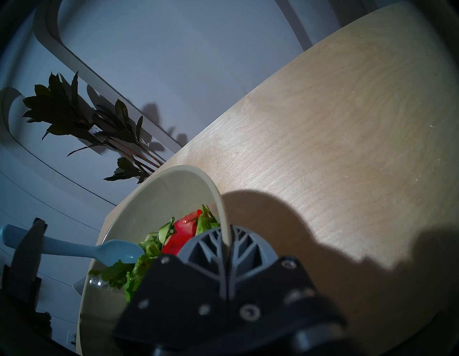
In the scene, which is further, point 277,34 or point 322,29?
point 322,29

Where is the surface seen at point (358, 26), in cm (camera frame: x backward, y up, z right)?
(-25.7, 29.9, 26.0)

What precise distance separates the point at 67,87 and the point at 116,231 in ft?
4.819

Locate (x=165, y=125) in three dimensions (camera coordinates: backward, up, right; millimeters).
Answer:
(-1549, 470, -563)

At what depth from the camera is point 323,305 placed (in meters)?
0.049

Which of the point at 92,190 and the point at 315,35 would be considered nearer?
the point at 315,35

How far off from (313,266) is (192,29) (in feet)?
4.801

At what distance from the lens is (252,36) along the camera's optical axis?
107.3 cm

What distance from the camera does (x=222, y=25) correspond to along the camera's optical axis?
1038 millimetres

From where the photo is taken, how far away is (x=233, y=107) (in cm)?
39.2

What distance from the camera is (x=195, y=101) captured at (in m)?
1.430

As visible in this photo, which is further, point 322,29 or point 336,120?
point 322,29

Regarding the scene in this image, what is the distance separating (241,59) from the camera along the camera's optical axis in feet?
3.876

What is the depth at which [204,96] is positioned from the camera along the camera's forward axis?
141.0 cm

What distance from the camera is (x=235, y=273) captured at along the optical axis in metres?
0.071

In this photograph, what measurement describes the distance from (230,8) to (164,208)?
1.352m

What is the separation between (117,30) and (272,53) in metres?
1.125
